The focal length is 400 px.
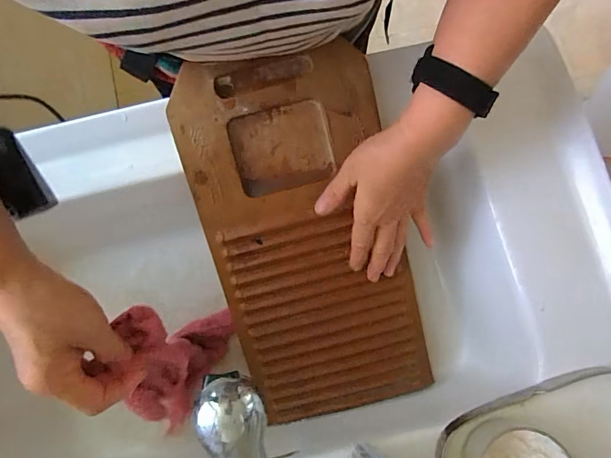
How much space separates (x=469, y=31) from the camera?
0.286 meters

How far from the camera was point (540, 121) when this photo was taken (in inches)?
17.26

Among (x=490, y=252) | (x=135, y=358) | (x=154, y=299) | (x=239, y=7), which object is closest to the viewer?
(x=239, y=7)

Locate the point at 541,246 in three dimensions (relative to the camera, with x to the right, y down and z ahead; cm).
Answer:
(25.1, 1.8, 42.2)

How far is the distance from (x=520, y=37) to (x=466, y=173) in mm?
185

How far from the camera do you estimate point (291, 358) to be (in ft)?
1.550

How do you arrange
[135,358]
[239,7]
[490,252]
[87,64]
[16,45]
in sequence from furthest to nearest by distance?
[87,64] → [16,45] → [490,252] → [135,358] → [239,7]

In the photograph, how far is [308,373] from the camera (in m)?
0.479

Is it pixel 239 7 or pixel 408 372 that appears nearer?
pixel 239 7

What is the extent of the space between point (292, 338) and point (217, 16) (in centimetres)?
34.0

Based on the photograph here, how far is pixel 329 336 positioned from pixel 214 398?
20.5 cm

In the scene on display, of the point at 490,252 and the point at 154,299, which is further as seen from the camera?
the point at 154,299

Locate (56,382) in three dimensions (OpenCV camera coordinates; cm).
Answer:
(-17.0, 10.5, 27.2)

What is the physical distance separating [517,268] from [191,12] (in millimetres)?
385

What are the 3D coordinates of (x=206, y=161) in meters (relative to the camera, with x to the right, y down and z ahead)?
(-0.103, -0.071, 0.415)

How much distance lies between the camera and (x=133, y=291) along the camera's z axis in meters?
0.524

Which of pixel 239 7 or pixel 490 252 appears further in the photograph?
pixel 490 252

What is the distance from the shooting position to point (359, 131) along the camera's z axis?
414mm

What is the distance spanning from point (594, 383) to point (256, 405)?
32.9 cm

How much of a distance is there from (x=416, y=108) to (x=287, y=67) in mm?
154

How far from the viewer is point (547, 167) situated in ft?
1.426

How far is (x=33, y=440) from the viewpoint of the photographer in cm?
43.9

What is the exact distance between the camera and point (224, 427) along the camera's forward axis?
0.279m
